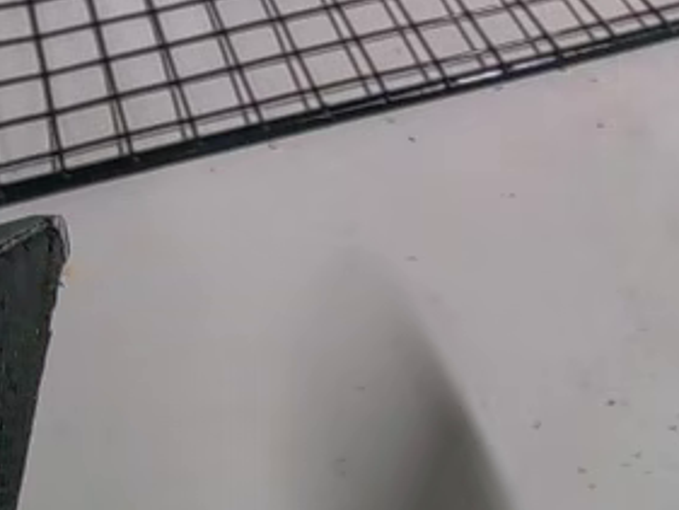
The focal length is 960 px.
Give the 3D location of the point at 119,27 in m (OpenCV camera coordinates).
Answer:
(-0.047, -0.049, 0.202)

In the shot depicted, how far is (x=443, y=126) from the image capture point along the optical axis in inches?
7.18

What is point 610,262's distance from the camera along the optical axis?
0.531 ft

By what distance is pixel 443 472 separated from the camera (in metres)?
0.140

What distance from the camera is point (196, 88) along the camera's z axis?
190 mm

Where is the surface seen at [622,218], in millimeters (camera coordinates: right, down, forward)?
(49, -7, 168)

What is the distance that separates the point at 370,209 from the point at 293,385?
3.7cm

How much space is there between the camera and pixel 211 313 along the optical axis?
0.156 m

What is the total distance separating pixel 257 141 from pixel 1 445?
0.343ft

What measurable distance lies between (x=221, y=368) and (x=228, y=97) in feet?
0.204

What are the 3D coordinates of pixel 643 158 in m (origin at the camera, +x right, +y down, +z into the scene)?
(0.056, -0.018, 0.177)

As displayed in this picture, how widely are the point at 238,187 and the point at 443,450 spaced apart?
0.200 ft

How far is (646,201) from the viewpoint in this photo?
0.559ft

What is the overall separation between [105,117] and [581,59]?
0.097 metres

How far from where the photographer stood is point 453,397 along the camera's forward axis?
0.147 m

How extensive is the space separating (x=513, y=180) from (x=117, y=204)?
7.1cm

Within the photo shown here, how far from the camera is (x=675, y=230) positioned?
166mm

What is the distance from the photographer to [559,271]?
0.161 m
